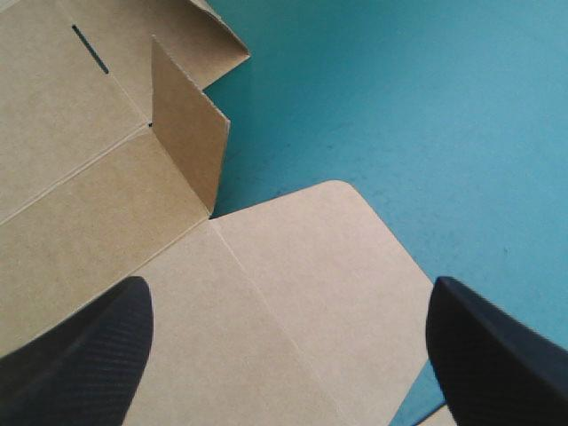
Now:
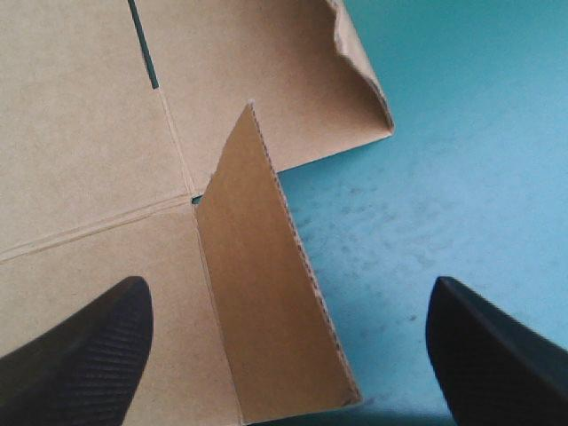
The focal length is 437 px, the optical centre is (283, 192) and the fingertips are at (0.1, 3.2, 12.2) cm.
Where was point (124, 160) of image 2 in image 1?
[102, 117]
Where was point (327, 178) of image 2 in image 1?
[222, 90]
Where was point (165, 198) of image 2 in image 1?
[133, 129]
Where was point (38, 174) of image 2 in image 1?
[54, 141]
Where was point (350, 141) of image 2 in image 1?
[228, 67]
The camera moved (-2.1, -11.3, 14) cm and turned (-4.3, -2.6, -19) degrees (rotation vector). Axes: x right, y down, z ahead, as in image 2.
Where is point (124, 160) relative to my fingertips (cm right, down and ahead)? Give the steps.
Match in image 1: (102, 117)
Lens distortion: small
Without the rotation = (102, 117) rotated by (4.3, 2.6, 19) degrees = (161, 33)
Parallax in y = 33 - 160 = -127 px
Pixels from centre = 33 - 192 = -159 px
Depth = (focal length * move down - pixels from centre * move ahead) / parallax = (437 * (-11.3) - (-159) * 14) / (-127) = (-4938.1 - (-2226)) / (-127) = -2712.1 / (-127) = 21.4 cm
Right of the camera = (x - centre x) * depth / focal length = (124 - 283) * 21.4 / 437 = -7.8 cm
Down from the camera = (y - centre y) * depth / focal length = (160 - 192) * 21.4 / 437 = -1.6 cm
Offset = (right, down, depth) - fingertips = (-7.8, -1.6, 21.4) - (0.1, 3.2, 12.2) = (-7.9, -4.8, 9.2) cm
Would closing now pinch that exact spot? no
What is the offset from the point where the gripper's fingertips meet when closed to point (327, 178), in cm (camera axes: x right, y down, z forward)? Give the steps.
Match in image 1: (222, 90)
Lens distortion: small
Without the rotation = (222, 90) rotated by (4.3, 2.6, 19) degrees = (283, 44)
Parallax in y = 44 - 178 = -134 px
Pixels from centre = 44 - 192 = -148 px
Depth = (focal length * move down - pixels from centre * move ahead) / parallax = (437 * (-11.3) - (-148) * 14) / (-134) = (-4938.1 - (-2072)) / (-134) = -2866.1 / (-134) = 21.4 cm
Right of the camera = (x - centre x) * depth / focal length = (327 - 283) * 21.4 / 437 = 2.2 cm
Down from the camera = (y - centre y) * depth / focal length = (178 - 192) * 21.4 / 437 = -0.7 cm
Offset = (right, down, depth) - fingertips = (2.2, -0.7, 21.4) - (0.1, 3.2, 12.2) = (2.1, -3.9, 9.2) cm
Would closing now pinch that exact spot? no
